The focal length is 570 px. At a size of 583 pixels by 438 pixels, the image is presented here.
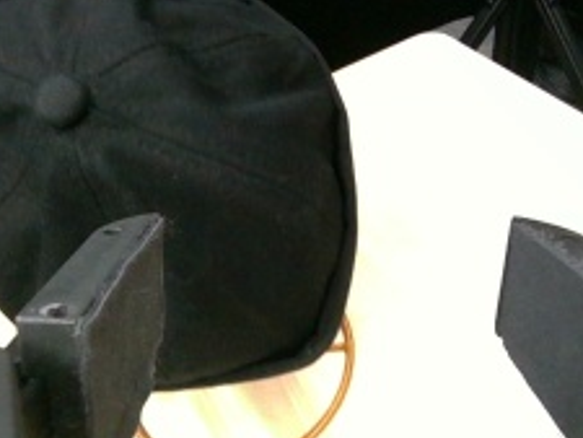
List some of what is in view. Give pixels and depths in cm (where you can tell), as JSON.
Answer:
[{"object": "ring", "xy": [299, 431]}, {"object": "cap", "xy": [143, 159], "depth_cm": 17.4}]

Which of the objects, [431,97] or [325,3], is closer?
[431,97]

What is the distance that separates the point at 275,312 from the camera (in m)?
0.210

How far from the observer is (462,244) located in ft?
1.380

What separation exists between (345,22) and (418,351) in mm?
1060

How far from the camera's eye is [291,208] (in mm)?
196

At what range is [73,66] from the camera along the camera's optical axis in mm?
177

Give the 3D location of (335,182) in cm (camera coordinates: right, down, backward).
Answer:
(1.7, -1.4, -22.2)

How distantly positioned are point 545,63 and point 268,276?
4.928ft

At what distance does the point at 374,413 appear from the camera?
34.7 centimetres

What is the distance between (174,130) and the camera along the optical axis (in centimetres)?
17.7

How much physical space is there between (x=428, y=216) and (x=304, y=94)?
0.249 m

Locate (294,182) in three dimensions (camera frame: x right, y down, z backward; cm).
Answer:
(0.1, -1.3, -19.7)

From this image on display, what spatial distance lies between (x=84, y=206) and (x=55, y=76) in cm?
4.1

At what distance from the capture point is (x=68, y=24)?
0.607 ft

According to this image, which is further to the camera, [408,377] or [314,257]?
[408,377]

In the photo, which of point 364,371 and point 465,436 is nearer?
point 465,436

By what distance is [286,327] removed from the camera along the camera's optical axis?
0.719 ft
